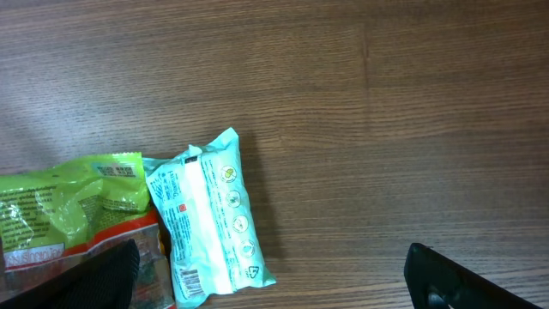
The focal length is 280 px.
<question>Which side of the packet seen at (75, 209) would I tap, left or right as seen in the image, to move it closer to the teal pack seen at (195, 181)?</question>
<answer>left</answer>
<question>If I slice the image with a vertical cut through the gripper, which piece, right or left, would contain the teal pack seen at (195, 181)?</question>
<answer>left</answer>
